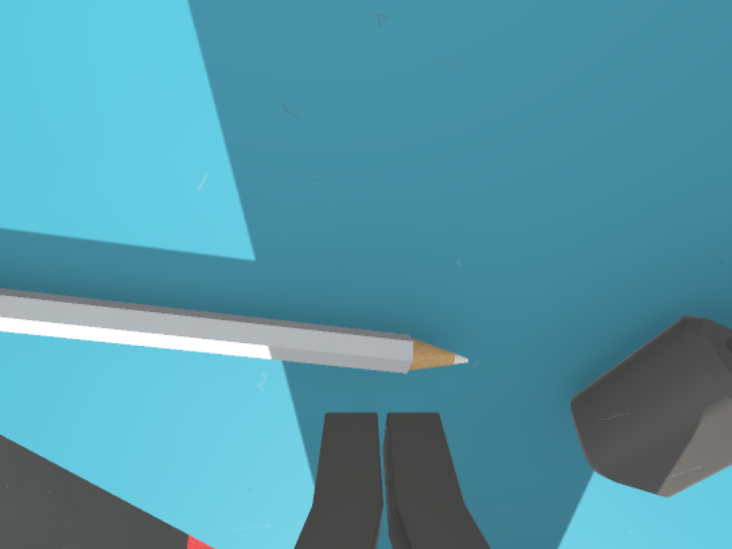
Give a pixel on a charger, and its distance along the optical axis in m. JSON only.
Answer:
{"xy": [700, 398], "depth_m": 0.129}

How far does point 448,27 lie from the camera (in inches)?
3.75

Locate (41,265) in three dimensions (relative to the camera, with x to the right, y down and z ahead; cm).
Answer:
(-6.5, -0.2, 12.3)

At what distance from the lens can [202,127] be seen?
0.342 ft

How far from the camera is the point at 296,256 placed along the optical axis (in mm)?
125

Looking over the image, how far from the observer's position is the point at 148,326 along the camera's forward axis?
0.127 m

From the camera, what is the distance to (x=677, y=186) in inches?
4.65

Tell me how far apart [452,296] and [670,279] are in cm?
4.6

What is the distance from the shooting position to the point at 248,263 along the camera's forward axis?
0.126m

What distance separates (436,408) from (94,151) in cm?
10.4

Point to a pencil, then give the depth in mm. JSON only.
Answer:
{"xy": [123, 323], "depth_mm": 126}

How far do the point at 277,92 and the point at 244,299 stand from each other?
4.9cm

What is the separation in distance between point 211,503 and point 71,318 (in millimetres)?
97

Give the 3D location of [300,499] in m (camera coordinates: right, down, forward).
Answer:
(-0.021, 0.072, 0.197)

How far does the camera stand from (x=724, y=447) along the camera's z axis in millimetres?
137

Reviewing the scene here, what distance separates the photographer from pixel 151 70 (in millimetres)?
97
